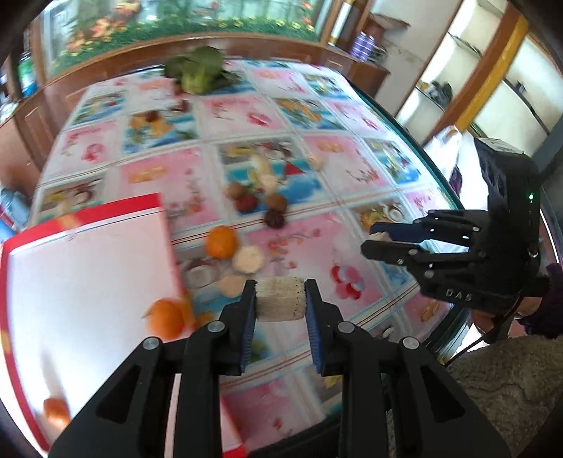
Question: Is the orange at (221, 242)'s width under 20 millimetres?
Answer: no

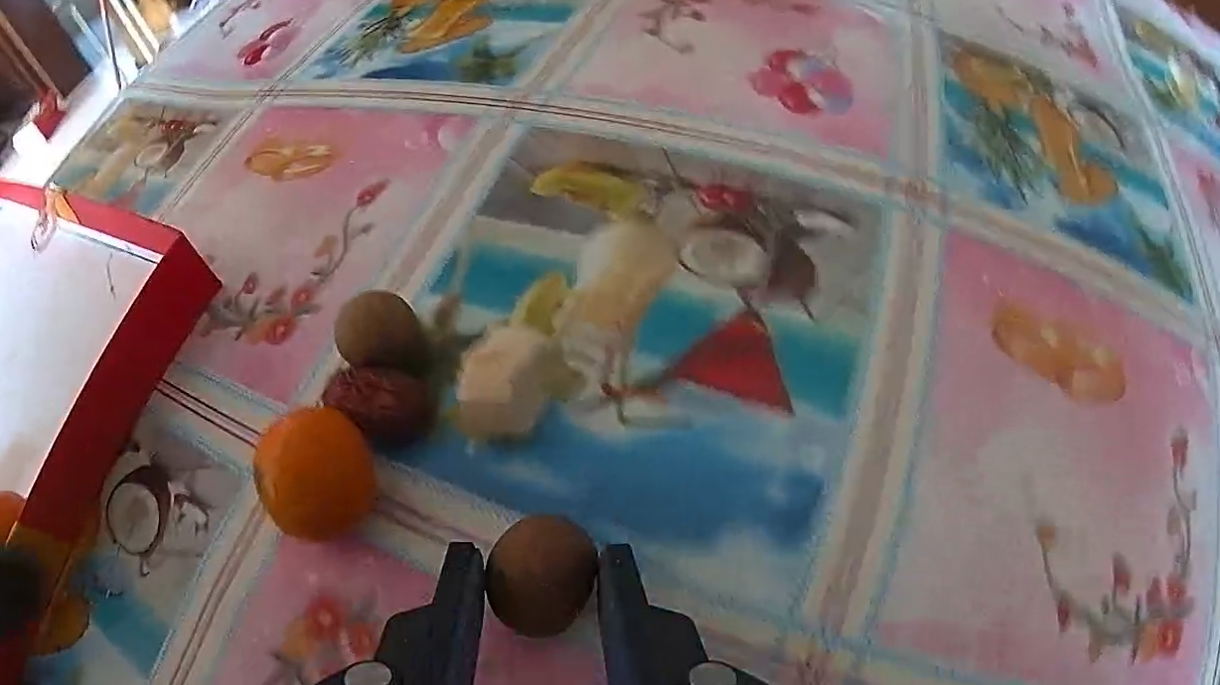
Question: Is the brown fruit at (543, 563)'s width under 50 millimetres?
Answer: yes

